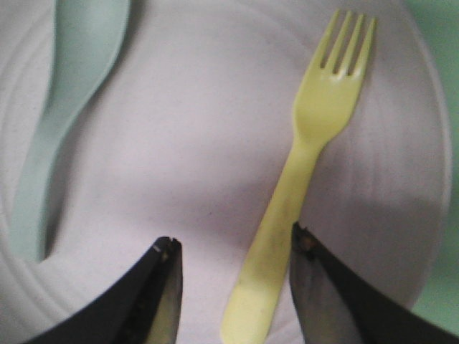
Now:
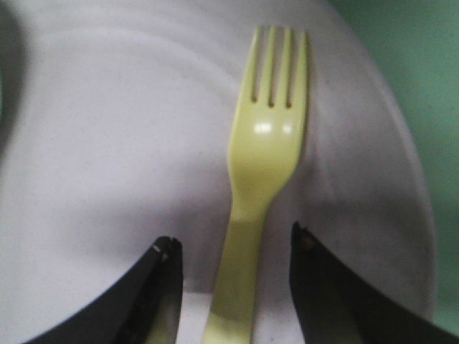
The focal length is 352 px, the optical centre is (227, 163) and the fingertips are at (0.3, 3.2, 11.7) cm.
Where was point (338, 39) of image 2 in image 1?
[400, 26]
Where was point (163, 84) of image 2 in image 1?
[249, 46]
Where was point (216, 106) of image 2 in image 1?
[289, 69]
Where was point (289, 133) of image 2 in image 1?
[345, 95]
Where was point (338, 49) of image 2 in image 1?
[399, 34]
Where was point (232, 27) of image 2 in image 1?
[315, 9]
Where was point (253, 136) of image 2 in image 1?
[316, 94]
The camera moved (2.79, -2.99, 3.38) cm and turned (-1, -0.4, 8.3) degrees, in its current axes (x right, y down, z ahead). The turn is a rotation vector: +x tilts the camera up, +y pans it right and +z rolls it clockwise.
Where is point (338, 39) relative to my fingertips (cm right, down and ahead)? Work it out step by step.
Match in image 1: (400, 26)
Lens distortion: small
Without the rotation = (400, 26) rotated by (1, 0.4, -8.3) degrees = (382, -6)
Disparity in y = -6 − 39 = -45 px
Pixels from centre = -6 − 163 = -169 px
Depth = (focal length × move down − pixels from centre × move ahead) / disparity = (352 × (-2.99) − (-169) × 3.38) / (-45) = (-1052.48 − (-571.22)) / (-45) = -481.26 / (-45) = 10.7 cm
Right of the camera = (x − centre x) × depth / focal length = (338 − 227) × 10.7 / 352 = 3.4 cm
Down from the camera = (y − centre y) × depth / focal length = (39 − 163) × 10.7 / 352 = -3.8 cm
From the fingertips = (right, down, depth) − fingertips = (3.4, -3.8, 10.7) − (0.3, 3.2, 11.7) = (3.1, -7.0, -1.0) cm
Between the fingers? no
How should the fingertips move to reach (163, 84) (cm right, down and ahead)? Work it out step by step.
Match in image 1: (249, 46)
Lens distortion: small
Without the rotation = (249, 46) rotated by (1, 0.4, -8.3) degrees = (234, 37)
Disparity in x = 234 − 163 = 71 px
Pixels from centre = 234 − 227 = 7 px
Depth = (focal length × move right − pixels from centre × move ahead) / disparity = (352 × 2.79 − 7 × 3.38) / 71 = (982.08 − 23.66) / 71 = 958.42 / 71 = 13.5 cm
Right of the camera = (x − centre x) × depth / focal length = (163 − 227) × 13.5 / 352 = -2.5 cm
Down from the camera = (y − centre y) × depth / focal length = (84 − 163) × 13.5 / 352 = -3.0 cm
From the fingertips = (right, down, depth) − fingertips = (-2.5, -3.0, 13.5) − (0.3, 3.2, 11.7) = (-2.8, -6.2, 1.8) cm
Between the fingers? no
